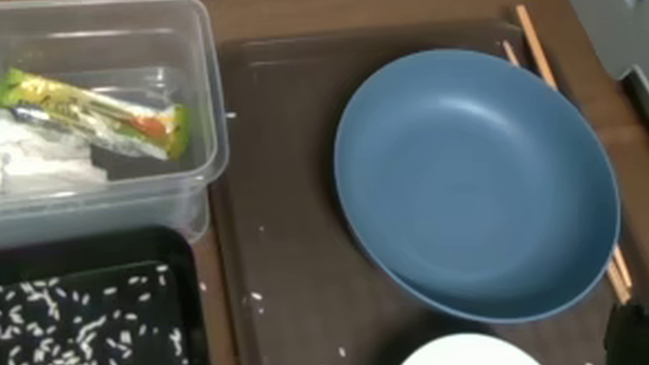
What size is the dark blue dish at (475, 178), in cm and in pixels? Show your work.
True size ≈ 20.2 cm
Opposite edges: (357, 91), (596, 282)
Apparent size = √((596 - 357)² + (282 - 91)²) = 306 px
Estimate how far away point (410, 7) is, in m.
0.623
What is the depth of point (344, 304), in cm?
47.4
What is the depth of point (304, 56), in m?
0.571
